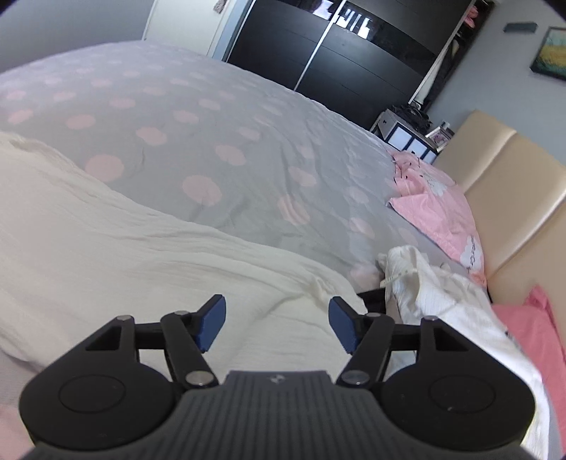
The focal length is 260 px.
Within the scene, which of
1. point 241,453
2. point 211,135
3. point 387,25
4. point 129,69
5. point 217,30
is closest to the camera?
point 241,453

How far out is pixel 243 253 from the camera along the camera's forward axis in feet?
0.947

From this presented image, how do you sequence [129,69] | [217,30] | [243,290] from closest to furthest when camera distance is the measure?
[243,290] → [129,69] → [217,30]

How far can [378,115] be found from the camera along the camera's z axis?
74.46 inches

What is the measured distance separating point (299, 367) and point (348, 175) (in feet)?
2.009

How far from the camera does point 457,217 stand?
797 mm

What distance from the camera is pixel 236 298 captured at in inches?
10.79

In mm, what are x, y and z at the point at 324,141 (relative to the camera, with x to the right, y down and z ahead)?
(155, -336, 864)

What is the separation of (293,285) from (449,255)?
649 millimetres

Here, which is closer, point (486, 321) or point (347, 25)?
point (486, 321)

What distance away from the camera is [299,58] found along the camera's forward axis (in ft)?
6.064

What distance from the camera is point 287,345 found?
10.56 inches

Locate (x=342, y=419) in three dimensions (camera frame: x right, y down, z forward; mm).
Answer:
(12, 36, 42)

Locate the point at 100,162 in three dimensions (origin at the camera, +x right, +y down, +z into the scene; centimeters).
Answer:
(-30.4, -12.9, 36.4)

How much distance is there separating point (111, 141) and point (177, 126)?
16.9 centimetres

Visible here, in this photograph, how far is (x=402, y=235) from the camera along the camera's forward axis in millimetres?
640

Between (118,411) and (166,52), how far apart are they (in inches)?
56.48

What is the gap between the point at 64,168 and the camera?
316 millimetres

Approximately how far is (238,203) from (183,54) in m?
1.139

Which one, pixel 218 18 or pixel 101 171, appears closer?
pixel 101 171

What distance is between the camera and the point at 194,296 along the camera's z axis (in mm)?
266

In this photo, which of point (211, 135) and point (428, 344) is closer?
point (428, 344)
